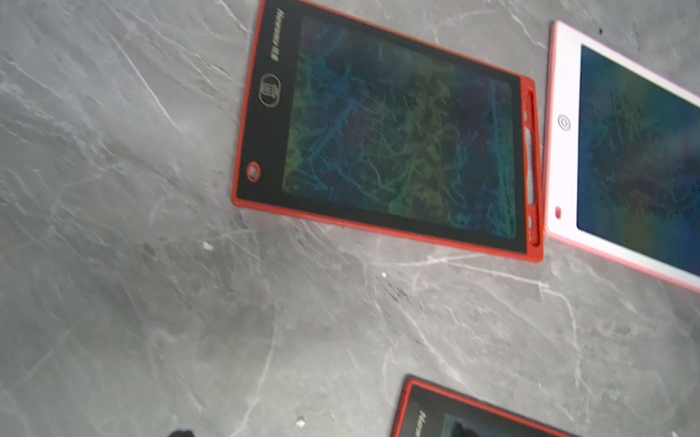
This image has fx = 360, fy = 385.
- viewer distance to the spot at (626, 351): 0.27 meters
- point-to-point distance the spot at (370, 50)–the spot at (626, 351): 0.28 meters
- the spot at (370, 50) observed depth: 0.26 meters
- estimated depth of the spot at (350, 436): 0.20 meters
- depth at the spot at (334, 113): 0.24 meters
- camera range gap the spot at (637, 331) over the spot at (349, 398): 0.08 meters
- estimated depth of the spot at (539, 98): 0.31 meters
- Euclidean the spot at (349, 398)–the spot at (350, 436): 0.02 meters
